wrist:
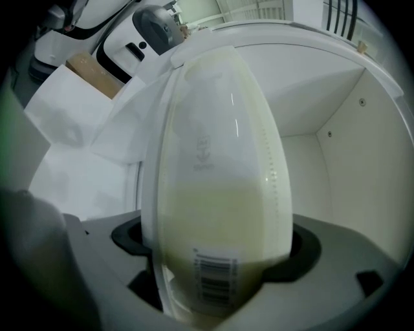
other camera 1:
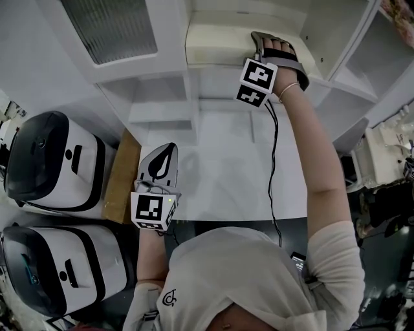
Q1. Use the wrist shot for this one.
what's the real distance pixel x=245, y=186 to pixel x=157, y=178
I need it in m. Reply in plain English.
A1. They're about 0.057 meters apart.

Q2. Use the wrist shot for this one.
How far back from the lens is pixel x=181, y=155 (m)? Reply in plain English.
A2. The depth is 0.065 meters.

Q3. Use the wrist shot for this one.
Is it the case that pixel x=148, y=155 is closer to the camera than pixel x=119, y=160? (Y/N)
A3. Y

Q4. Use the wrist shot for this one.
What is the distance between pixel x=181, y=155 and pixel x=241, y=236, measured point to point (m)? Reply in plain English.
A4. That's roughly 0.065 meters.

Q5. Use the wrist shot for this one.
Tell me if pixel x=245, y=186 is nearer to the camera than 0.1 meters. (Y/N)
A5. Y

